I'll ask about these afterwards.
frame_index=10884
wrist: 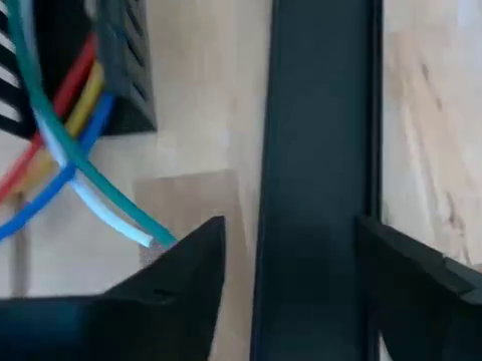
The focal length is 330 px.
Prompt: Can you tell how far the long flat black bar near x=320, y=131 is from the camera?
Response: ~5.7 inches

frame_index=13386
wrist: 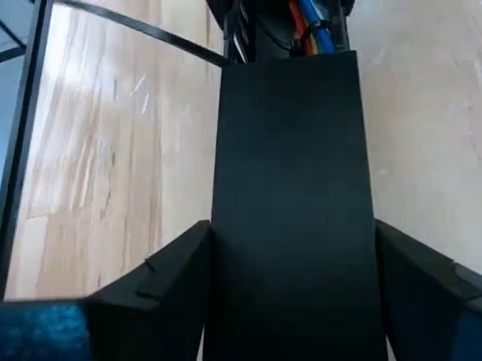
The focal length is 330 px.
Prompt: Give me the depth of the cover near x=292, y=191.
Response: ~3.7 inches

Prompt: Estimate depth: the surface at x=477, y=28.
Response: ~5.7 inches

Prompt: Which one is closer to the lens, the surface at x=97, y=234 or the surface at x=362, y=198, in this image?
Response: the surface at x=362, y=198

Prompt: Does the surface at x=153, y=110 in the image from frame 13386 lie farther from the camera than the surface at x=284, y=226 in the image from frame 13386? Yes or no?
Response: yes

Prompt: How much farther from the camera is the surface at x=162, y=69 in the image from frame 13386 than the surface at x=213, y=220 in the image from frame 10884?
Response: 4.3 inches

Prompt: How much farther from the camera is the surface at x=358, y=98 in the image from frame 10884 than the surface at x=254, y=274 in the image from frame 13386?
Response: 2.4 inches

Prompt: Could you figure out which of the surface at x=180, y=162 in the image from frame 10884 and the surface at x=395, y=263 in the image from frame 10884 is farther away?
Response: the surface at x=180, y=162 in the image from frame 10884

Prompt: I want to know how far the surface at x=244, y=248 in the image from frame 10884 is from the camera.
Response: ~5.3 inches

